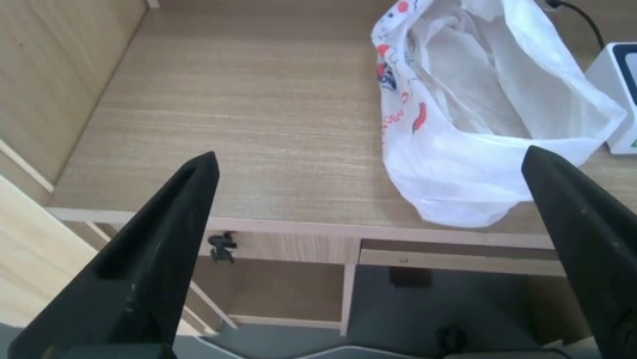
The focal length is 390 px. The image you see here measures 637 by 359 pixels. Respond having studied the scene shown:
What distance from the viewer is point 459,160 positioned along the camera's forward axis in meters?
0.298

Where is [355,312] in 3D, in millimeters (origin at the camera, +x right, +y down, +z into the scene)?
(97, 345, 1010)

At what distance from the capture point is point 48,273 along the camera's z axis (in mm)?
599

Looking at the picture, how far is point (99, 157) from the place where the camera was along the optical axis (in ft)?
1.363

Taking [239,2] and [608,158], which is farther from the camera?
[239,2]

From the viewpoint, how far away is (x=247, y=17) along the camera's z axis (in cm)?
54.5

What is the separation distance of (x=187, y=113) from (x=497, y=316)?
92.2 cm

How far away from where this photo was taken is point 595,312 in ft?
0.301

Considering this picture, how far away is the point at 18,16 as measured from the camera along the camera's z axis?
351 millimetres

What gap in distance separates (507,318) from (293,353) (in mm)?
551

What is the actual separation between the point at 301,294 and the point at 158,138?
60.0 centimetres

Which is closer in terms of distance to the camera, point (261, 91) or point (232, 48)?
point (261, 91)

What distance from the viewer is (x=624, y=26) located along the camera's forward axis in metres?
0.537

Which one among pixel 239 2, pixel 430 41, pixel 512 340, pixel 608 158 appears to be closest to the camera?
pixel 608 158

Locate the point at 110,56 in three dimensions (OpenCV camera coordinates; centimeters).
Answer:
(-25.0, -14.8, 47.9)

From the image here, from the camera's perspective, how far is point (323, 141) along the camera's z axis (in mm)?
424

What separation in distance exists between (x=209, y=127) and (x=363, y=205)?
7.53 inches

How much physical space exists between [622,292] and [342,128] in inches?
14.34

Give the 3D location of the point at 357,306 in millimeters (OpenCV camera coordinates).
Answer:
(104, 332, 1019)

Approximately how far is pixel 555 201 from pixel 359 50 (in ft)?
1.419

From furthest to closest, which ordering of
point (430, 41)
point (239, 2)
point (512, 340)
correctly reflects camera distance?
point (512, 340)
point (239, 2)
point (430, 41)

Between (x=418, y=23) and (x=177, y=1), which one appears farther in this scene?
(x=177, y=1)

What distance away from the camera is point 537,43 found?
399mm
